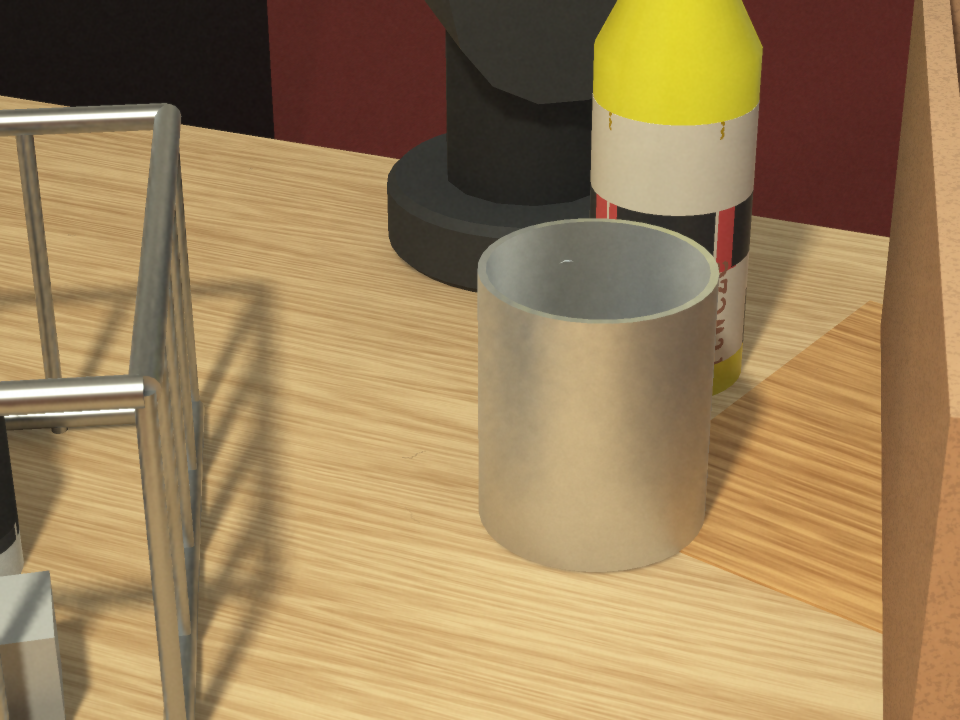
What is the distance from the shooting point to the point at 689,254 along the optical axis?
0.73 m

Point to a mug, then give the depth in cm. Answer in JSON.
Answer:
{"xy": [595, 392], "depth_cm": 68.5}

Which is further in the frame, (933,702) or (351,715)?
(351,715)

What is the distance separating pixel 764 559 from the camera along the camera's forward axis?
2.384 ft

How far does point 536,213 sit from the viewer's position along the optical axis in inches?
35.96

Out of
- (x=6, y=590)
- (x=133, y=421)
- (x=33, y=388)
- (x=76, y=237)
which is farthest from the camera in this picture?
(x=76, y=237)

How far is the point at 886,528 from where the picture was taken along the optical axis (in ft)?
2.34

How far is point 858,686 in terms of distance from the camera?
66.3cm

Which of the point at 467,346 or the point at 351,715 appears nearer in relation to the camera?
the point at 351,715

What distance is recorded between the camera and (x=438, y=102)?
11.065 feet

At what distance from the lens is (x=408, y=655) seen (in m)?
0.68

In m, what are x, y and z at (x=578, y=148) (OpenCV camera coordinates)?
(0.045, -0.097, 0.915)

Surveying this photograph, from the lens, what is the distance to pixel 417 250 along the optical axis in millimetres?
928

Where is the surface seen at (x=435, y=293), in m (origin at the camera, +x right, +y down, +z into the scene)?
(-0.020, -0.031, 0.920)

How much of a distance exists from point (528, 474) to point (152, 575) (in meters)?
0.16

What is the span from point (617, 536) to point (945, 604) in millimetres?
220

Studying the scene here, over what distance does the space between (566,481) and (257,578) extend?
0.12 m

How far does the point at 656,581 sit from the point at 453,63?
0.985ft
